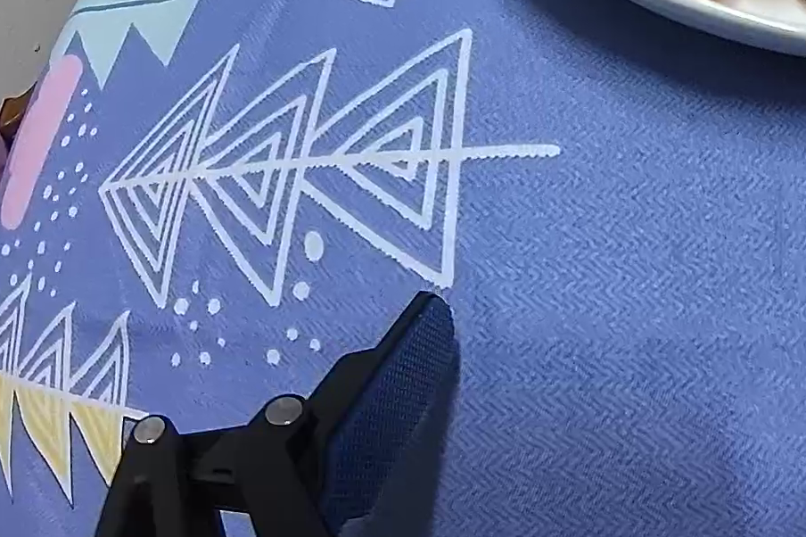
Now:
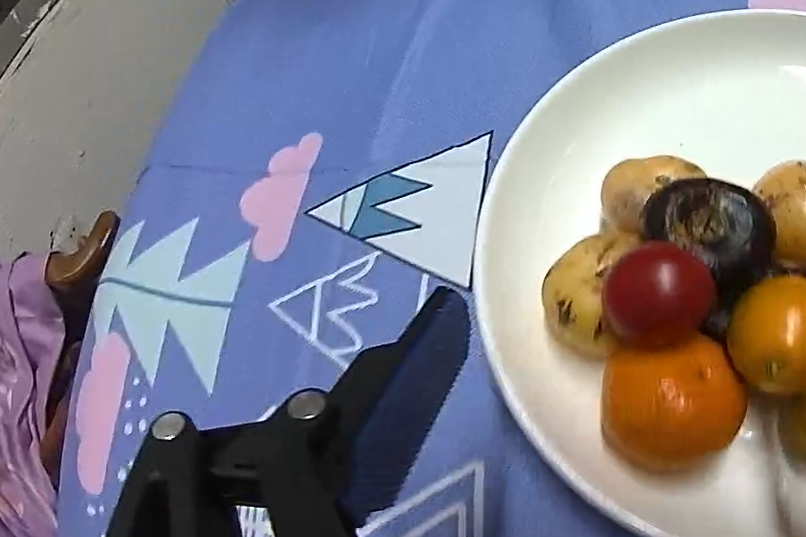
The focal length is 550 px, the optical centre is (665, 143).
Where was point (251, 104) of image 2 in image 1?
out of view
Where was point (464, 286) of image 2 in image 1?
out of view
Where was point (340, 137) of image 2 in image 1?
out of view
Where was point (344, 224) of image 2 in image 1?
out of view
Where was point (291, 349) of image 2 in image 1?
out of view
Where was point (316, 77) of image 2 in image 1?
out of view
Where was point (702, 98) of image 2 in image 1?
out of view
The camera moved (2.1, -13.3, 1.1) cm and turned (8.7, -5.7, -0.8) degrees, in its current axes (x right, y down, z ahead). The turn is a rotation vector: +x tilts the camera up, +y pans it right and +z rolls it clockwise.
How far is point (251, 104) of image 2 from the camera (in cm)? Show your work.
In image 1: out of view, so can't triangulate
Depth ≈ 29.9 cm
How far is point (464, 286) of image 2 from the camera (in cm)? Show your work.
In image 1: out of view, so can't triangulate
Depth ≈ 22.5 cm
